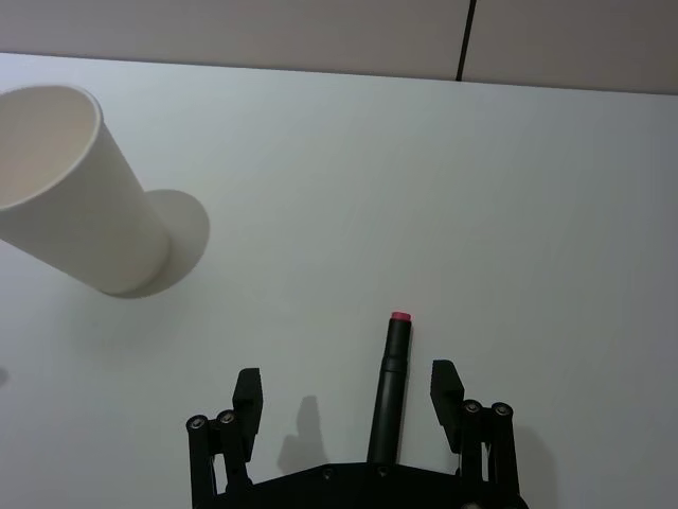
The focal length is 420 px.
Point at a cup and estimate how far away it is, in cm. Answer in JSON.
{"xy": [76, 209], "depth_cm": 20.3}
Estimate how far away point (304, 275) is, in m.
0.28
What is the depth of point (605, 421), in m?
0.22
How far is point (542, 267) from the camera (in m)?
0.27
